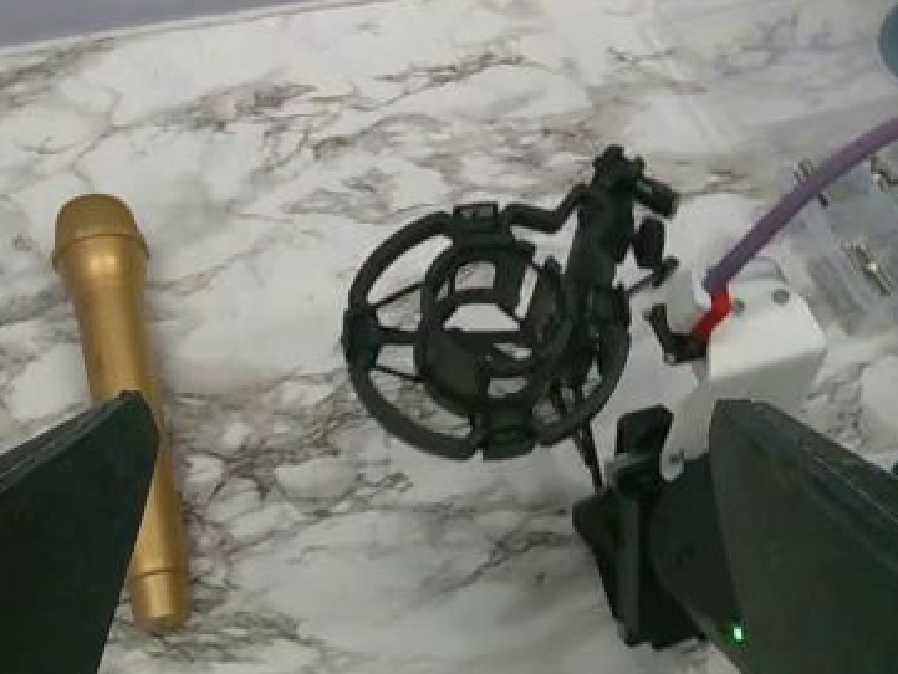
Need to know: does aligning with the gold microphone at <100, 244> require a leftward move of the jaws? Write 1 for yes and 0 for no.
1
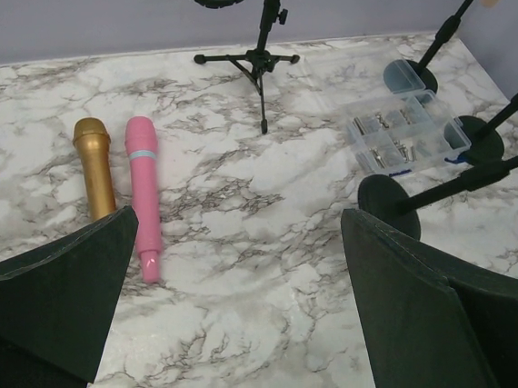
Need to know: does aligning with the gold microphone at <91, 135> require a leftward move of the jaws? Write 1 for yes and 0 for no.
1
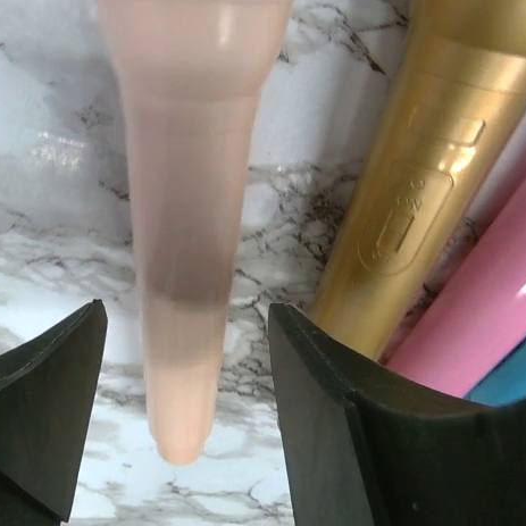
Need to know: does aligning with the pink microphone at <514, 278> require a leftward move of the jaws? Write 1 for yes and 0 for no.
0
